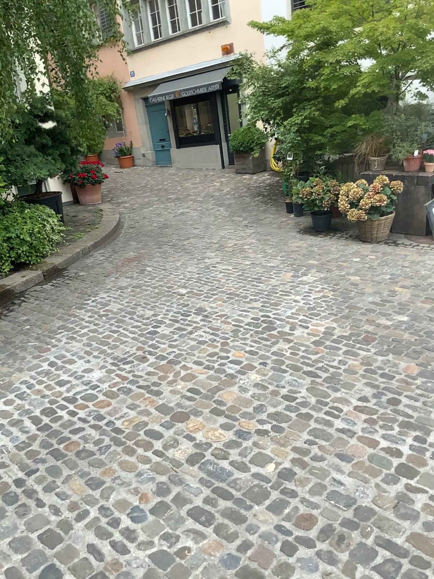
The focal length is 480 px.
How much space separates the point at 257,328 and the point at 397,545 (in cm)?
212

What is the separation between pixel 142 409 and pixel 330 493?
121 centimetres

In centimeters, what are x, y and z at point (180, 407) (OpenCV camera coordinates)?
(-21, 73, 282)

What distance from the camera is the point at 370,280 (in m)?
4.48

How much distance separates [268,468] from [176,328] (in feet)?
6.04

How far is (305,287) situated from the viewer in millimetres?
4500

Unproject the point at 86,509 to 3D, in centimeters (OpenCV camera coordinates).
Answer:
(-57, 99, 212)

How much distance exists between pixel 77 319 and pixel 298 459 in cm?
268

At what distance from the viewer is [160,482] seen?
2.24 meters

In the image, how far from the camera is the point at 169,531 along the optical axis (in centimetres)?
196

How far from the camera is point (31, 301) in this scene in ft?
16.3

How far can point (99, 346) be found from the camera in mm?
3736

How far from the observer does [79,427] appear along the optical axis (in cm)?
270

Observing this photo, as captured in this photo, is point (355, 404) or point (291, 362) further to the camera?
point (291, 362)

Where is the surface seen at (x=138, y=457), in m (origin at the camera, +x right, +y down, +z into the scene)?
(-0.39, 0.87, 2.42)

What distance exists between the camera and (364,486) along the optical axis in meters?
2.09

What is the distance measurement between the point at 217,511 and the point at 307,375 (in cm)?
121

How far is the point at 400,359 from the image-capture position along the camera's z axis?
3.09m

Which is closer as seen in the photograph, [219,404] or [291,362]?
[219,404]

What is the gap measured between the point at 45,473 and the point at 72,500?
271 millimetres
